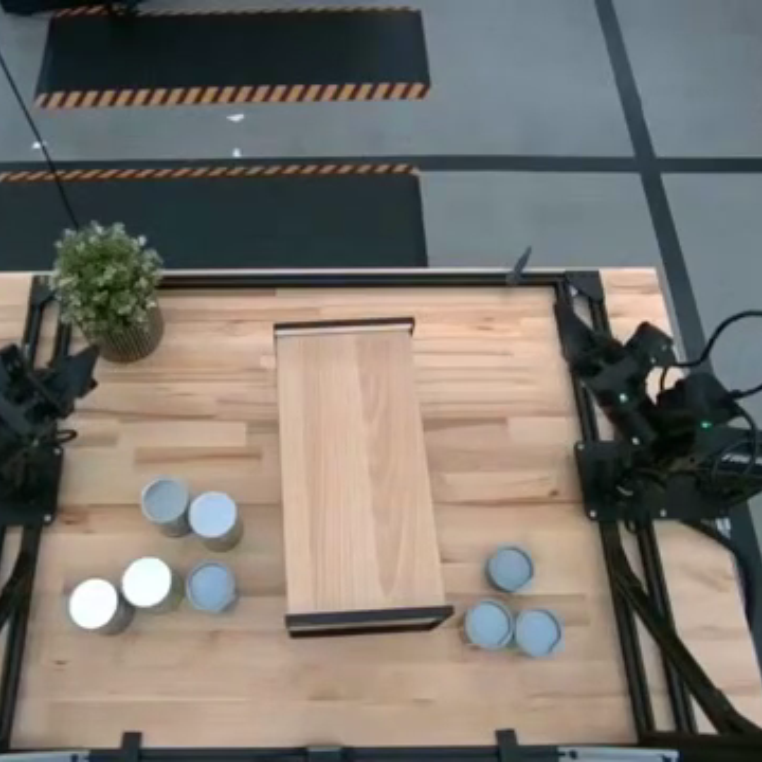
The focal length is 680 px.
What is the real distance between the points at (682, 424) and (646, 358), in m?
0.086
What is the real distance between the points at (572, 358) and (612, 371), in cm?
7.2
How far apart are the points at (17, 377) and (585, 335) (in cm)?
69.1
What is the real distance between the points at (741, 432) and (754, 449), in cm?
2.5
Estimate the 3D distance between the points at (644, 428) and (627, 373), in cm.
11.4
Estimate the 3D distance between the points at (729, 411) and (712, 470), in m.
0.170
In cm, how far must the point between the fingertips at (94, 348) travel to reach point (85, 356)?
1.5
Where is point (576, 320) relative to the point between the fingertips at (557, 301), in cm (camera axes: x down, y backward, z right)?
2.5, 1.3, 1.9
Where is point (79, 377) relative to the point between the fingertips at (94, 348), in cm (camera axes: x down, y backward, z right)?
3.5, 0.7, -1.5
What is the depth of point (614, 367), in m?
0.749
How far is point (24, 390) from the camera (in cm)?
77.9
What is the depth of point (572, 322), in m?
0.822
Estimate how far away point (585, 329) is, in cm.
81.7
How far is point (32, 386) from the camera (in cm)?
77.7
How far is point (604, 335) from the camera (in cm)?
80.7
